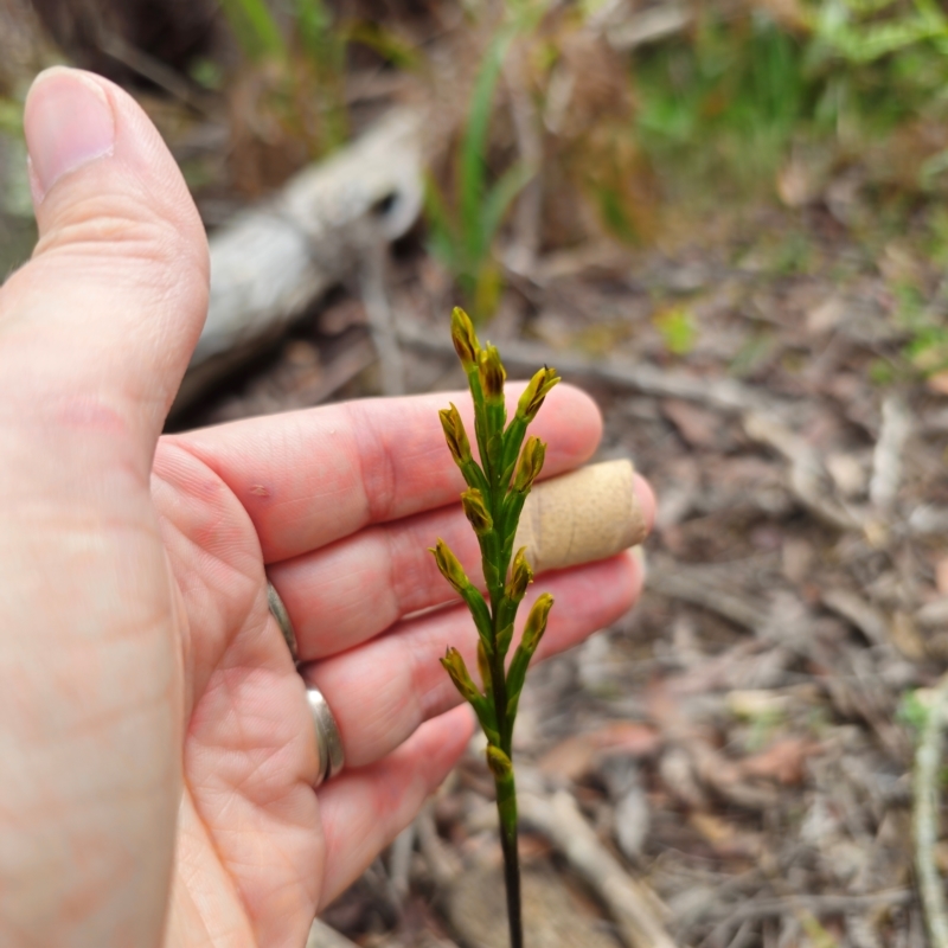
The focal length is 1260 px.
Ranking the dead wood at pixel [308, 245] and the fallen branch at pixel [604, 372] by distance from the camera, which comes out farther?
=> The dead wood lies farther out.
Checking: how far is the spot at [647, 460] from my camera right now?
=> It's roughly 84.6 centimeters from the lens.
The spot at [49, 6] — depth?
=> It's 130.7 centimeters away.
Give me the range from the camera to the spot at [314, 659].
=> Around 60.9 centimeters.
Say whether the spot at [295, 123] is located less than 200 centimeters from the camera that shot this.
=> yep
